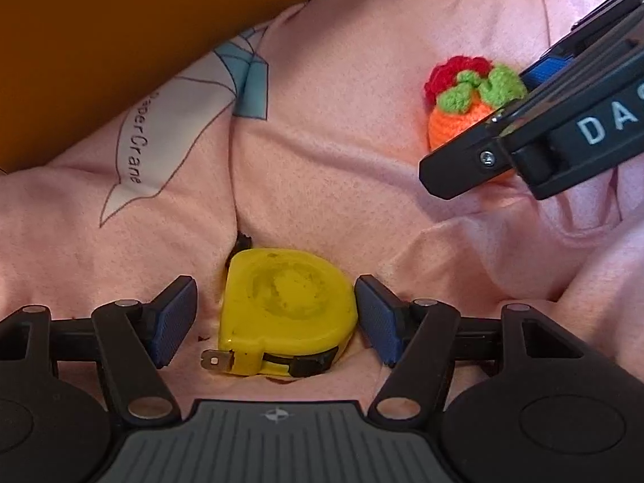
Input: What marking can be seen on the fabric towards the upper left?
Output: There is a white and blue printed drawing with dark outlines and lettering that looks like "PaperCrane".
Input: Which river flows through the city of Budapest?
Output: The Danube flows through Budapest.
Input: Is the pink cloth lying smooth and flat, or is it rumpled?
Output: Rumpled, with folds
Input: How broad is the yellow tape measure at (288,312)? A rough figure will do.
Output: ~46 millimeters
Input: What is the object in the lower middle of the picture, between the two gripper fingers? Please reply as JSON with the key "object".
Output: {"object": "yellow tape measure"}
